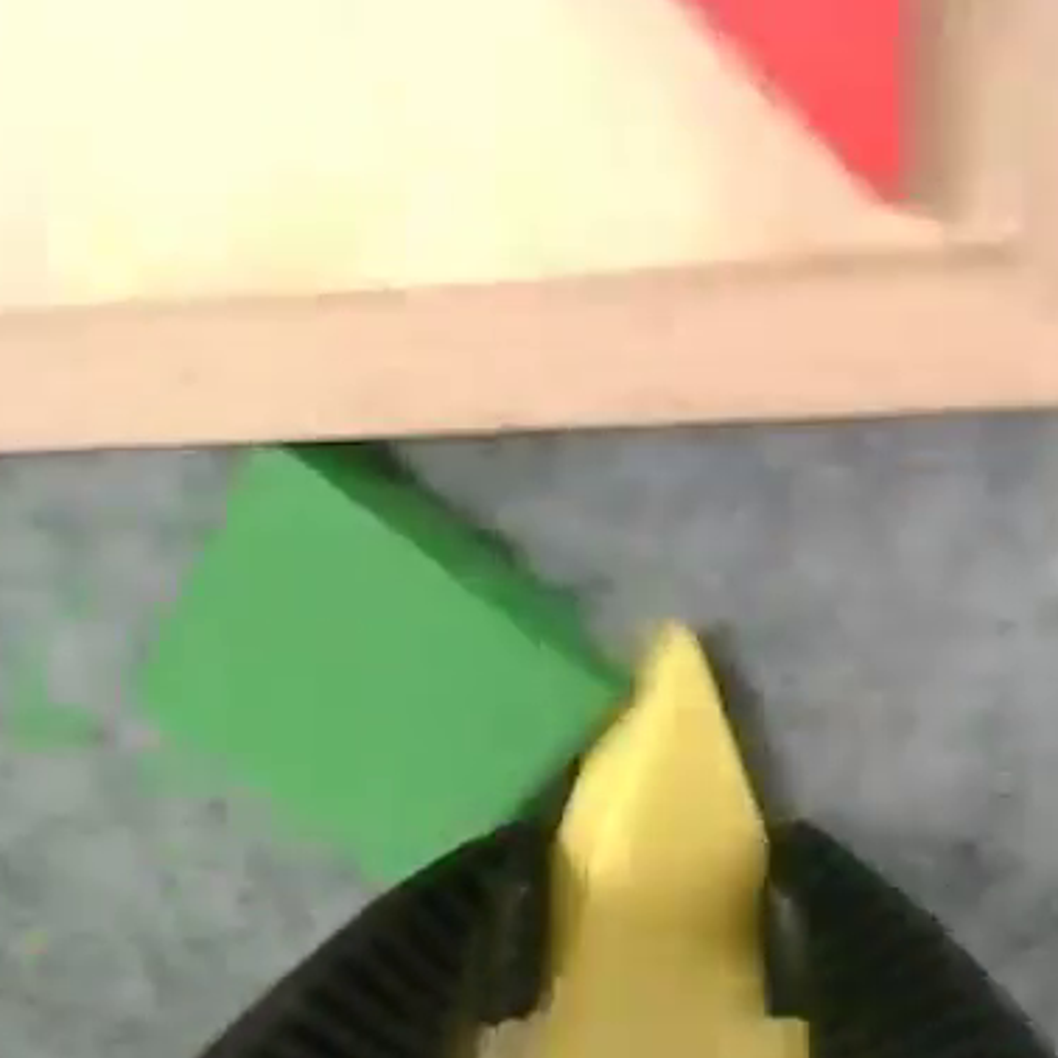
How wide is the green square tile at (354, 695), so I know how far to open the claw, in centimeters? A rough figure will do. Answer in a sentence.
The true width of the green square tile at (354, 695) is 4 centimeters.
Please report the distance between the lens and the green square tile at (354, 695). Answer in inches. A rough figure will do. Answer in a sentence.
The depth of the green square tile at (354, 695) is 5 inches.
